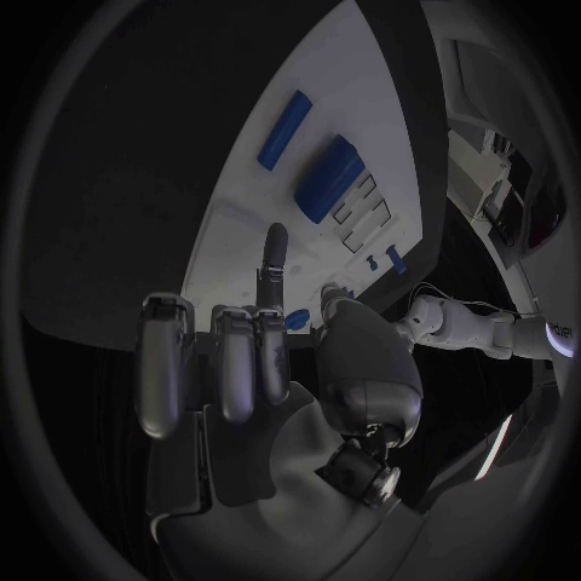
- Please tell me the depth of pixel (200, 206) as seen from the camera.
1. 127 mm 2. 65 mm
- 1. 127 mm
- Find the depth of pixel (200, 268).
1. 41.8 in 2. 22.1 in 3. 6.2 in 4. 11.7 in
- 3. 6.2 in
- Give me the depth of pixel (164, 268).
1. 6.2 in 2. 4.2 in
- 1. 6.2 in
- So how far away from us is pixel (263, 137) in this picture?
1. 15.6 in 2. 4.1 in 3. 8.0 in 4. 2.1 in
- 2. 4.1 in
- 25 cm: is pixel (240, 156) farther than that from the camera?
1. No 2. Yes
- 1. No
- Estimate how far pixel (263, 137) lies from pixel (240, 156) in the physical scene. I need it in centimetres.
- 2.1 cm
